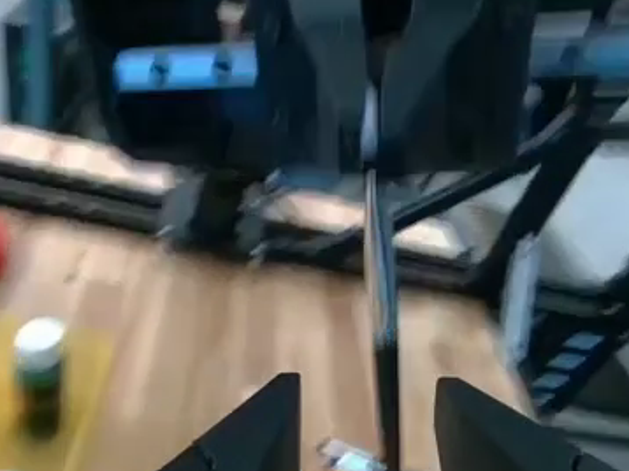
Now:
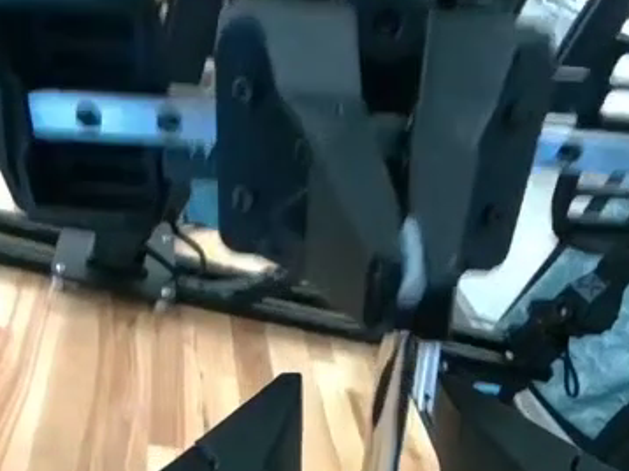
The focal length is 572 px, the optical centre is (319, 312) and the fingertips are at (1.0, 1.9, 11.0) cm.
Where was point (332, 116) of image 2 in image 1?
[334, 36]
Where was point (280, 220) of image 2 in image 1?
[310, 134]
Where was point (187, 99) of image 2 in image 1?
[234, 43]
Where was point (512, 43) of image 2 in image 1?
out of view
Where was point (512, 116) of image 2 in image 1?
[502, 25]
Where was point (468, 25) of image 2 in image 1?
out of view
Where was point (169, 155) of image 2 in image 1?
[226, 96]
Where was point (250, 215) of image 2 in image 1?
[289, 135]
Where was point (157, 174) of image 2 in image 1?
[219, 115]
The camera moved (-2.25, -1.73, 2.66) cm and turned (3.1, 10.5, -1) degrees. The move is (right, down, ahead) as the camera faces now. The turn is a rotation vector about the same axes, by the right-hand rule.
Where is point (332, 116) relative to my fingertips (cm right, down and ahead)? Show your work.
Match in image 1: (334, 36)
Lens distortion: small
Without the rotation = (334, 36) rotated by (-3.1, -10.5, 1) degrees = (234, 70)
Parallax in x = 234 - 332 = -98 px
Pixels from centre = 234 - 319 = -85 px
Depth = (focal length * move right - pixels from centre * move ahead) / parallax = (572 * (-2.25) - (-85) * 2.66) / (-98) = (-1287 - (-226.1)) / (-98) = -1060.9 / (-98) = 10.8 cm
Right of the camera = (x - centre x) * depth / focal length = (332 - 319) * 10.8 / 572 = 0.2 cm
Down from the camera = (y - centre y) * depth / focal length = (116 - 312) * 10.8 / 572 = -3.7 cm
Offset = (right, down, depth) - fingertips = (0.2, -3.7, 10.8) - (1.0, 1.9, 11.0) = (-0.8, -5.6, -0.2) cm
Between the fingers? no
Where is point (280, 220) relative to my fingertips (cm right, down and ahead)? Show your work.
Match in image 1: (310, 134)
Lens distortion: small
Without the rotation = (310, 134) rotated by (-3.1, -10.5, 1) degrees = (207, 163)
Parallax in x = 207 - 280 = -73 px
Pixels from centre = 207 - 319 = -112 px
Depth = (focal length * move right - pixels from centre * move ahead) / parallax = (572 * (-2.25) - (-112) * 2.66) / (-73) = (-1287 - (-297.92)) / (-73) = -989.08 / (-73) = 13.5 cm
Right of the camera = (x - centre x) * depth / focal length = (280 - 319) * 13.5 / 572 = -0.9 cm
Down from the camera = (y - centre y) * depth / focal length = (220 - 312) * 13.5 / 572 = -2.2 cm
Offset = (right, down, depth) - fingertips = (-0.9, -2.2, 13.5) - (1.0, 1.9, 11.0) = (-1.9, -4.1, 2.5) cm
Between the fingers? no
